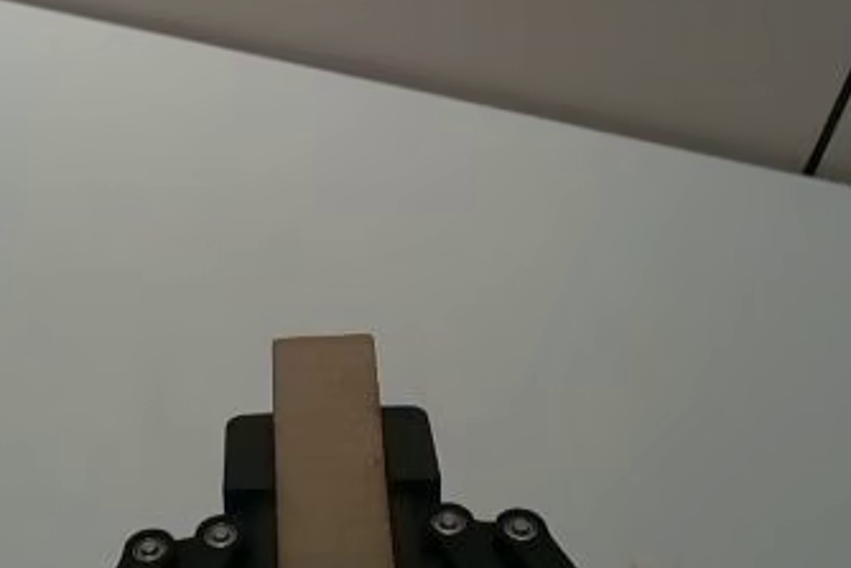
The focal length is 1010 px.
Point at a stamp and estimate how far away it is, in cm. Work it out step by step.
Pixel: (327, 452)
Edges: (276, 494), (385, 488)
Size in pixels = sqrt((385 - 276)^2 + (494 - 488)^2) = 109 px
Physical size ≈ 1.6 cm
Depth = focal length * physical size / size in pixels = 1010 * 1.6 / 109 = 14.8 cm
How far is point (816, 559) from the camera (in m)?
0.288
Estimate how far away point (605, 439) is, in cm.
31.6
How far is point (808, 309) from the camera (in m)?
0.375
